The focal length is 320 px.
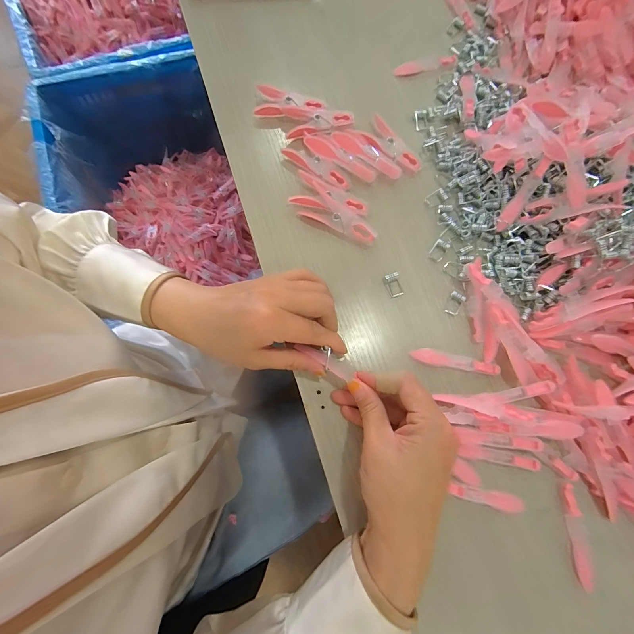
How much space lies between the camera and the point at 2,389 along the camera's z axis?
166 mm

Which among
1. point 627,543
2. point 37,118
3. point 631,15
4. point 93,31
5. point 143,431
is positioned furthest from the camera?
point 93,31

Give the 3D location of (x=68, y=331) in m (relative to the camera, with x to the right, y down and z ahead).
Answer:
(-0.178, 0.010, 0.228)

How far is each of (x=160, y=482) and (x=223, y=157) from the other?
2.983ft

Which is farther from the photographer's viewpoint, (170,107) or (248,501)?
(170,107)

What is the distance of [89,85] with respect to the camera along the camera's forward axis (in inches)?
30.38

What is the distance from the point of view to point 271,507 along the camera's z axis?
407 millimetres

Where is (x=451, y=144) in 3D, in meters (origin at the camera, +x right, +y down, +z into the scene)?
(0.147, -0.189, 0.348)

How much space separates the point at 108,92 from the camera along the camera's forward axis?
0.797m

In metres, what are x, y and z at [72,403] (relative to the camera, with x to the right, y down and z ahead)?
(-0.148, 0.053, 0.193)

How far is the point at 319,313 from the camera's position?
25.6 centimetres

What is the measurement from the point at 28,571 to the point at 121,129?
3.379ft

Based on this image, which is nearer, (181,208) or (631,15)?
(631,15)

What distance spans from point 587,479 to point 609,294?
15.9cm

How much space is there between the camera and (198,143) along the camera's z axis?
955mm

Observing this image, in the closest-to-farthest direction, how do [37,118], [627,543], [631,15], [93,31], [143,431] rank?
[143,431] < [627,543] < [631,15] < [37,118] < [93,31]

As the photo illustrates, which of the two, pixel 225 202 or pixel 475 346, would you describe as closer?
pixel 475 346

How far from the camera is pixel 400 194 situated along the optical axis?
33.6 centimetres

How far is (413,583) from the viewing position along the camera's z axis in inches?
7.69

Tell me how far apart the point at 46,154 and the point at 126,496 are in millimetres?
834

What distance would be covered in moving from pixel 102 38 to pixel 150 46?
0.143 meters

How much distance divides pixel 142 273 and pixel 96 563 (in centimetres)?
20.0

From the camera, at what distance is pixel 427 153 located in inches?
13.70
